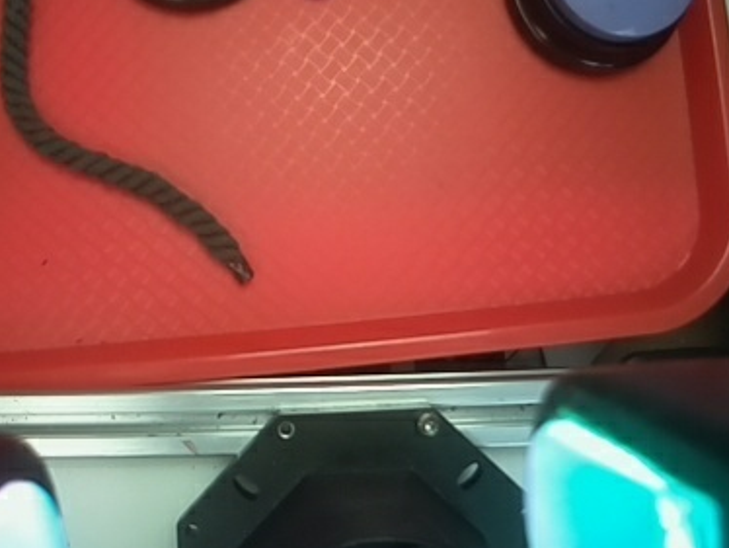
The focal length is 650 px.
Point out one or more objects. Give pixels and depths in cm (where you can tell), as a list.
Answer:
- red tray (492, 254): 30.6 cm
- dark green twisted rope (78, 155)

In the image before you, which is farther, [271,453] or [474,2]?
[474,2]

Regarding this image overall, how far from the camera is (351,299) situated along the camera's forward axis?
0.30 meters

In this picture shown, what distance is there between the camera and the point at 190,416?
28.5 cm

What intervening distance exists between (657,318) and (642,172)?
70 mm

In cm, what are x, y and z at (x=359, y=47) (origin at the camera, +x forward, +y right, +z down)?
(29.9, -0.2, -10.6)

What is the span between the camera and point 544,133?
1.015ft

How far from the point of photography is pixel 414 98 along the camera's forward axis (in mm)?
302

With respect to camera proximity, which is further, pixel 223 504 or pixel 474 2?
pixel 474 2

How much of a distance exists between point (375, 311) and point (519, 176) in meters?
0.09

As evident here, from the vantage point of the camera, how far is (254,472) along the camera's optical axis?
10.18 inches

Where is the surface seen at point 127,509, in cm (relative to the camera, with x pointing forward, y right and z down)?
(28.5, -10.7, 10.8)

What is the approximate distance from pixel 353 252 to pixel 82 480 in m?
0.16

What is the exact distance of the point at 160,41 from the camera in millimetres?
288

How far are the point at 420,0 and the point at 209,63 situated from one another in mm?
104

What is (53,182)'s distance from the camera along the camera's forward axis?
11.18 inches

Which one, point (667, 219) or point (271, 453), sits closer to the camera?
point (271, 453)

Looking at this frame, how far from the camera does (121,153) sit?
0.942 feet
